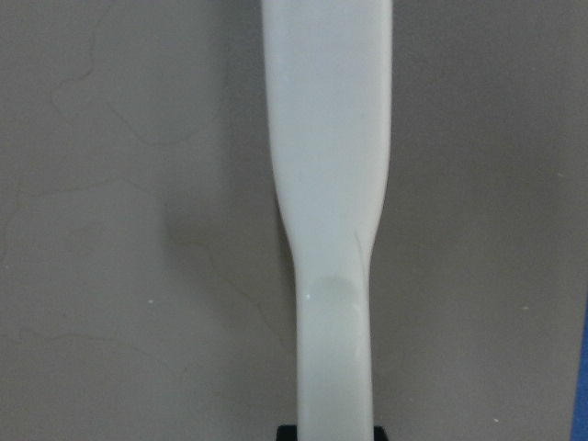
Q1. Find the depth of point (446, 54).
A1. 0.181 metres

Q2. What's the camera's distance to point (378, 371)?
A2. 0.202 metres

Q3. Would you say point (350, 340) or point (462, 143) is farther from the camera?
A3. Point (462, 143)

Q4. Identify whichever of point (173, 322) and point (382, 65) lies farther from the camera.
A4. Point (173, 322)

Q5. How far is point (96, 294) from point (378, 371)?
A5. 0.139 metres

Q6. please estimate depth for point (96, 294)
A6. 0.203 metres

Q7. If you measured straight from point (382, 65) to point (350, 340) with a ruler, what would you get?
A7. 0.086 metres

